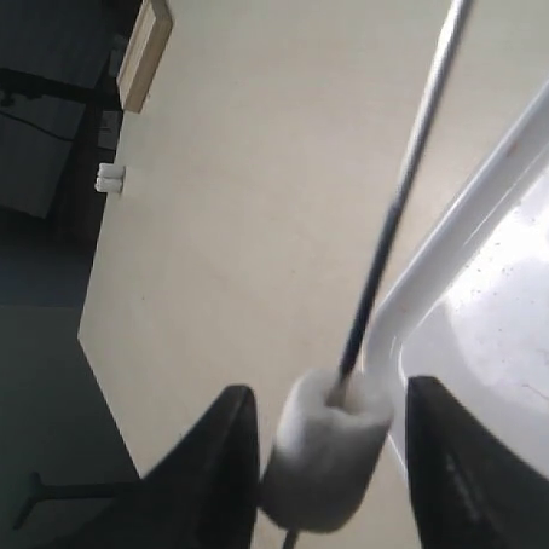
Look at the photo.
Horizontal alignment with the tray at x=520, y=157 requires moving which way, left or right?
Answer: right
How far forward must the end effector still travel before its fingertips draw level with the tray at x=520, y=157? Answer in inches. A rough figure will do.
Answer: 5 inches
